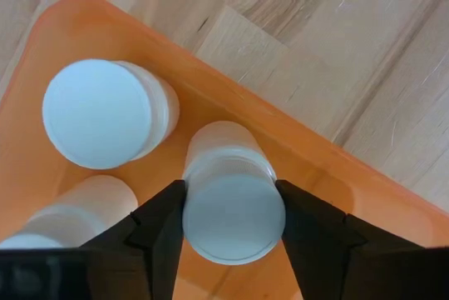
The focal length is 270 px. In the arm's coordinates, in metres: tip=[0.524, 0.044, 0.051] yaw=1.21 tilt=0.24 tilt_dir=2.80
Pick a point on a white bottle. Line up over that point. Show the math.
White bottle: at (232, 207)
Where the gripper would land: (236, 195)
Error right in the picture ≈ -0.003 m
Error up in the picture ≈ 0.001 m
Picture right, in the arm's axes = (cos(yaw), sin(yaw)) = (cos(1.21), sin(1.21)) = (0.353, 0.936)
Picture up, in the arm's axes = (-sin(yaw), cos(yaw)) = (-0.936, 0.353)
Move = error right × picture right + error up × picture up = -0.003 × (0.353, 0.936) + 0.001 × (-0.936, 0.353) = (-0.002, -0.002) m
Target = tip + move = (0.524, 0.044) + (-0.002, -0.002) = (0.522, 0.042) m
Distance to move = √((-0.002)² + (-0.002)²) = 0.003 m
Lined up already (within 0.02 m)? 0.003 < 0.02, so yes
